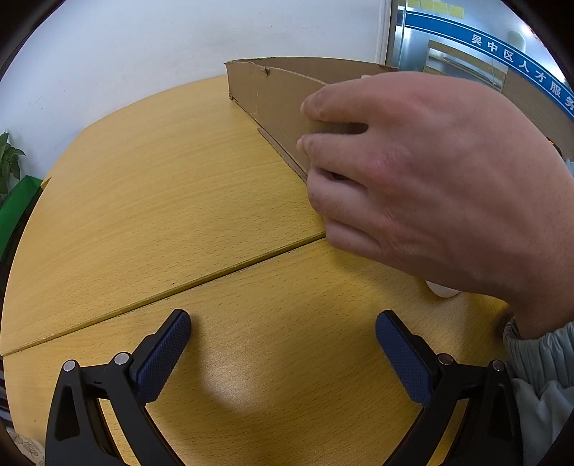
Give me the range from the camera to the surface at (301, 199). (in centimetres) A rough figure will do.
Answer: 19
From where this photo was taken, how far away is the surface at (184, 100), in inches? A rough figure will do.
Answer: 17
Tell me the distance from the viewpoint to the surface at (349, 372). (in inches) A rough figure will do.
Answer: 4
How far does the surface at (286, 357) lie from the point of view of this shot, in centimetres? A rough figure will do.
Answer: 12
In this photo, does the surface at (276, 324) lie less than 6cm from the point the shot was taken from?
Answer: No.
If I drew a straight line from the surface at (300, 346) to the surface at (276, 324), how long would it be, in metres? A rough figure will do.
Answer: 0.02
